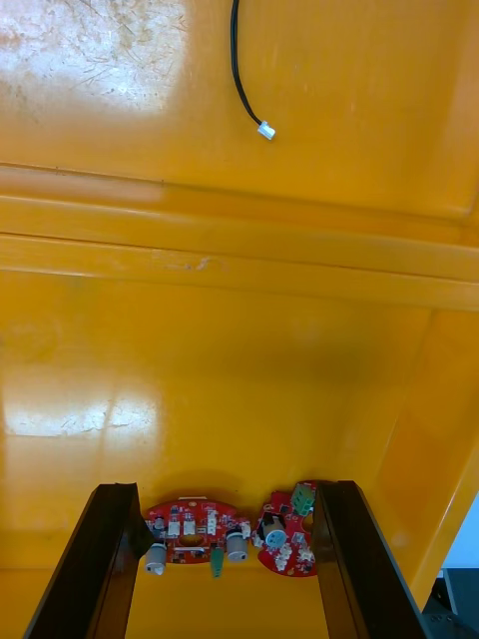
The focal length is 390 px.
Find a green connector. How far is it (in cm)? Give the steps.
Pixel: (301, 500)
Opposite edges: (302, 484), (302, 515)
Size in pixels = 515 - 484 = 31 px
Real size: about 2.3 cm
Depth = focal length * real size / size in pixels = 390 * 2.3 / 31 = 28.9 cm
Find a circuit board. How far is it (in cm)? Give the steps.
Pixel: (294, 555)
Opposite edges: (254, 529), (305, 529)
Size in pixels = 305 - 254 = 51 px
Real size: about 4.1 cm
Depth = focal length * real size / size in pixels = 390 * 4.1 / 51 = 31.4 cm
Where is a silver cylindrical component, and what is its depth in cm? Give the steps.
Pixel: (155, 560)
Opposite edges: (146, 559), (166, 559)
Size in pixels = 166 - 146 = 20 px
Real size: about 1.5 cm
Depth = focal length * real size / size in pixels = 390 * 1.5 / 20 = 29.2 cm
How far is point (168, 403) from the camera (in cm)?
26.0
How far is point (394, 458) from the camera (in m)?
0.29
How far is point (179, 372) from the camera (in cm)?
25.2
